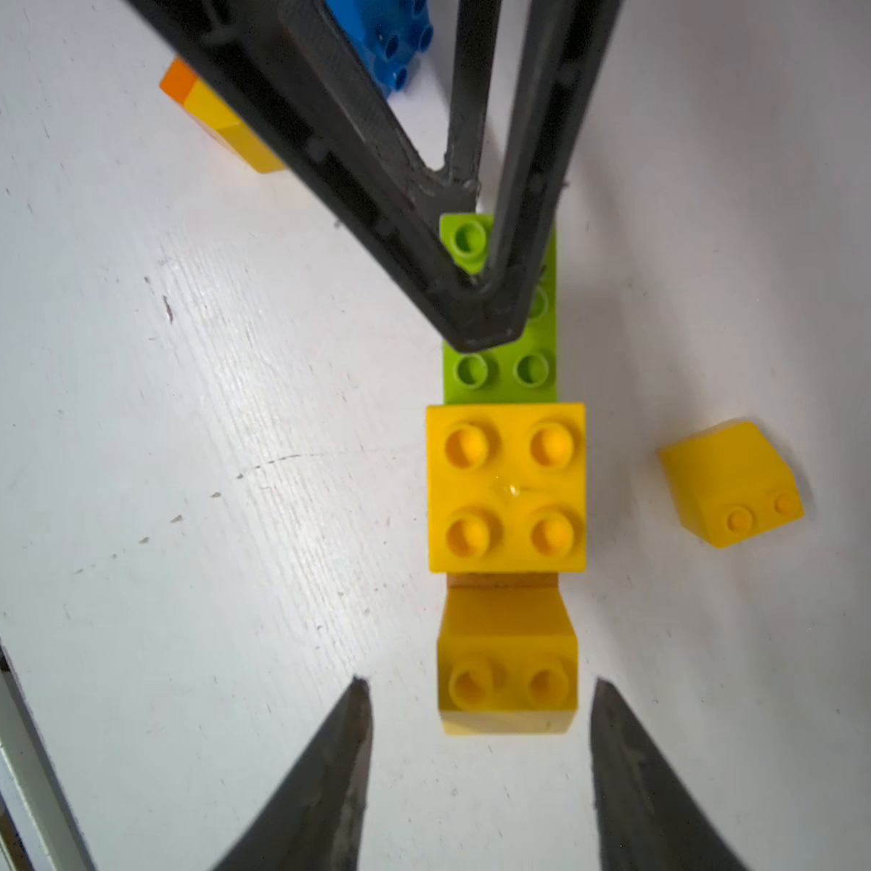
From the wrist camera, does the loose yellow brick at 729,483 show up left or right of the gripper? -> The loose yellow brick at 729,483 lies to the gripper's right.
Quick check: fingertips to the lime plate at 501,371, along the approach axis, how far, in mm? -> The remaining forward travel before the fingers are even with the lime plate at 501,371 is 42mm.
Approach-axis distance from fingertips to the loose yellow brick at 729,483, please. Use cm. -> The forward distance from the fingertips along the approach axis to the loose yellow brick at 729,483 is 8cm.
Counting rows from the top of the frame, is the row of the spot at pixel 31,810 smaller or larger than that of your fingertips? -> The row number is larger for the spot at pixel 31,810.
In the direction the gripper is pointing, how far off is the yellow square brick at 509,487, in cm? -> Ignoring sideways offset, the yellow square brick at 509,487 is ahead of the fingertips along the gripper's pointing direction by 2cm.
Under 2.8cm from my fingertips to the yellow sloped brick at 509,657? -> Yes.
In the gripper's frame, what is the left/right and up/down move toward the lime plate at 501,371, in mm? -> Aligning the claw with the lime plate at 501,371 in the gripper's own frame takes 6mm to the right and 50mm up.
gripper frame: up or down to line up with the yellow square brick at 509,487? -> For pointing at the yellow square brick at 509,487, the required vertical shift in the tool frame is up.
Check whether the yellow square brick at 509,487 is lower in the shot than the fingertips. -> No.
